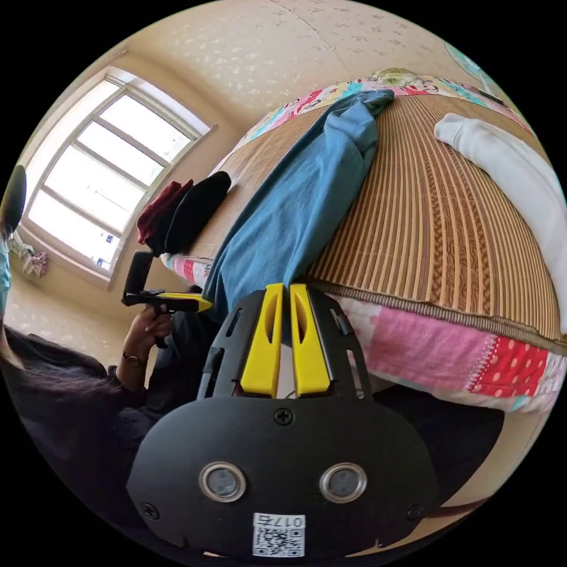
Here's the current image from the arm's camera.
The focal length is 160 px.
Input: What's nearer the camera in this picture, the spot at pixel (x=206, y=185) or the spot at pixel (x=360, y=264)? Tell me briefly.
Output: the spot at pixel (x=360, y=264)
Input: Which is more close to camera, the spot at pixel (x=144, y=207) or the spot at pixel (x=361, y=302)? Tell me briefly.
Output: That would be the spot at pixel (x=361, y=302).
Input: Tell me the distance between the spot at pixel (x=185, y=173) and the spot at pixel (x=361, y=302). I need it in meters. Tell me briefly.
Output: Roughly 1.554 m.
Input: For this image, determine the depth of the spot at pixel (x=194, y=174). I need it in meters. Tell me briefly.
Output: Approximately 1.052 m.
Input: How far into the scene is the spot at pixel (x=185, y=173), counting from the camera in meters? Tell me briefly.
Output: Looks like 1.001 m.
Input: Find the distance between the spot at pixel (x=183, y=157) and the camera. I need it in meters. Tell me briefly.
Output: Approximately 0.938 m.
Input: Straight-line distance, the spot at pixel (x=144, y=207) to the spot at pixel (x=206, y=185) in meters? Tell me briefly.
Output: Around 1.053 m, point to point.
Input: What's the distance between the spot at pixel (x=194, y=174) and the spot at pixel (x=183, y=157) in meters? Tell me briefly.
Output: I get 0.181 m.
